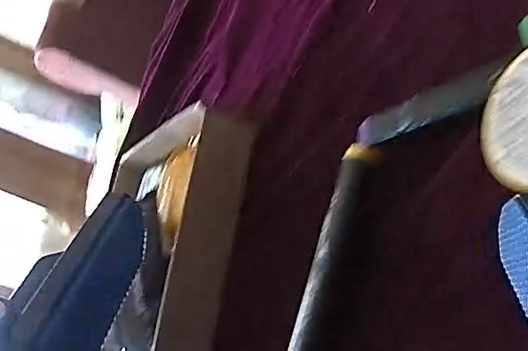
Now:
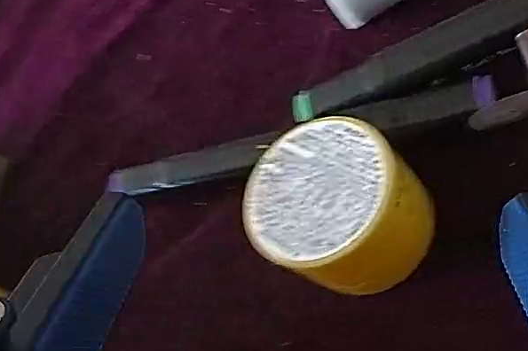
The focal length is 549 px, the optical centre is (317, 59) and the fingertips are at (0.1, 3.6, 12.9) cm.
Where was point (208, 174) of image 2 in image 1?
[448, 110]
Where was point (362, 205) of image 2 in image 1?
out of view
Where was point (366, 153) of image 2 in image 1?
out of view
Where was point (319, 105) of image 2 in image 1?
out of view
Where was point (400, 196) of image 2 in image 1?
out of view
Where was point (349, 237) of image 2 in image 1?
out of view
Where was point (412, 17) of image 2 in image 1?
out of view
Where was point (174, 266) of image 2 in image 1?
[421, 206]
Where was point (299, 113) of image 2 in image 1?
[526, 35]
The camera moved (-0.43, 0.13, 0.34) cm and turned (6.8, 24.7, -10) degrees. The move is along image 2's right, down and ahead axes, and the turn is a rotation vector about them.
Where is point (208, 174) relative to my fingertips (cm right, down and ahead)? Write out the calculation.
Same point in image 1: (448, 110)
Lens distortion: too large to triangulate
Depth: about 17.8 cm
Right of the camera = (x - centre x) * depth / focal length = (208 - 317) * 17.8 / 549 = -3.5 cm
Down from the camera = (y - centre y) * depth / focal length = (174 - 59) * 17.8 / 549 = 3.7 cm
From the fingertips = (right, down, depth) - fingertips = (-3.5, 3.7, 17.8) - (0.1, 3.6, 12.9) = (-3.6, 0.1, 4.9) cm
Between the fingers? no
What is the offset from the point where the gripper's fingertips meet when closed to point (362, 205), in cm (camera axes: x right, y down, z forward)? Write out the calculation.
Same point in image 1: out of view, so can't triangulate
Depth: about 11.9 cm
Right of the camera = (x - centre x) * depth / focal length = (362 - 317) * 11.9 / 549 = 1.0 cm
Down from the camera = (y - centre y) * depth / focal length = (205 - 59) * 11.9 / 549 = 3.2 cm
From the fingertips = (right, down, depth) - fingertips = (1.0, 3.2, 11.9) - (0.1, 3.6, 12.9) = (0.9, -0.4, -1.0) cm
Between the fingers? yes
